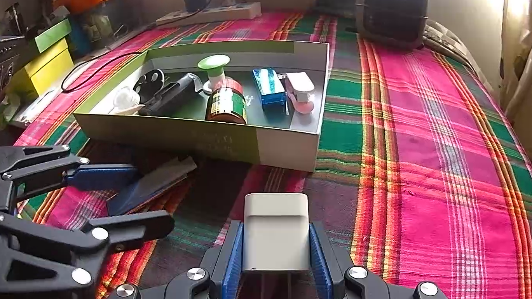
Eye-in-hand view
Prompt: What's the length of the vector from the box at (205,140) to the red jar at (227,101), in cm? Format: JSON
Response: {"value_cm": 3.2}

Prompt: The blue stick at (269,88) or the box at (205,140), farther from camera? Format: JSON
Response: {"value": "blue stick"}

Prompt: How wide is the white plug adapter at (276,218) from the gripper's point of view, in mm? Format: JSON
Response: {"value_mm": 31}

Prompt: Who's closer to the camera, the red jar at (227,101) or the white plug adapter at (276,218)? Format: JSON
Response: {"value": "white plug adapter"}

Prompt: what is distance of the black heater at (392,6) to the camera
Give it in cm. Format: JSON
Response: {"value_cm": 27.0}

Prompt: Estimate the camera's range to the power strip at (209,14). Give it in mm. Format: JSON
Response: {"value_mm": 438}

